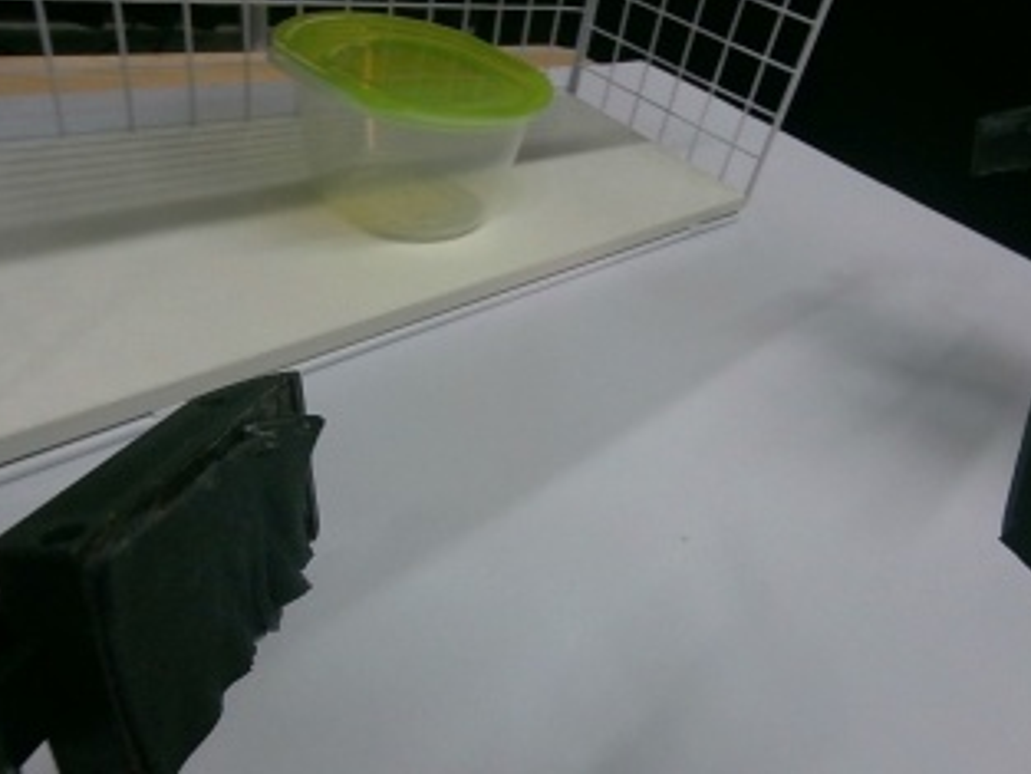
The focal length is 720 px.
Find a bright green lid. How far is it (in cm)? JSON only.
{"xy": [419, 74], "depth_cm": 30.4}
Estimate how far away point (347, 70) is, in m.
0.287
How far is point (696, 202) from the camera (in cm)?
40.7
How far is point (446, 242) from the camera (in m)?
0.303
